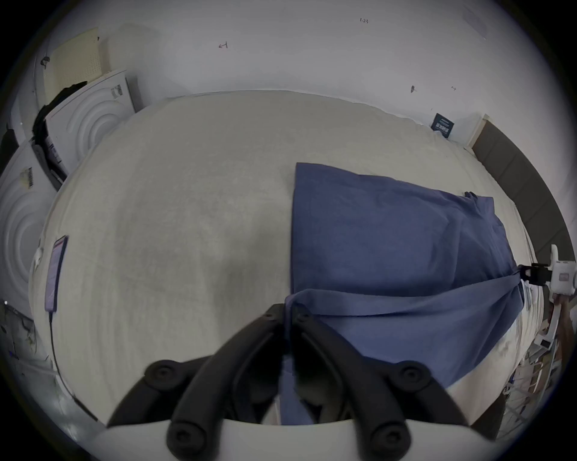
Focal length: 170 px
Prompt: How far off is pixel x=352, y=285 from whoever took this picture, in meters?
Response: roughly 0.153 meters

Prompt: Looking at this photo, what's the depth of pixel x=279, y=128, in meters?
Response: roughly 0.278 meters

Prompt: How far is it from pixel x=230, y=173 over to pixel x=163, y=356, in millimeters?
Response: roughly 223 millimeters

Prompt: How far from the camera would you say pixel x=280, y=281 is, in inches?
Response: roughly 5.8 inches

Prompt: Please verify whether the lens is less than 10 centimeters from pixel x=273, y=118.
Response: no

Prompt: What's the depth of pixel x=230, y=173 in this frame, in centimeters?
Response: roughly 20.8 centimeters

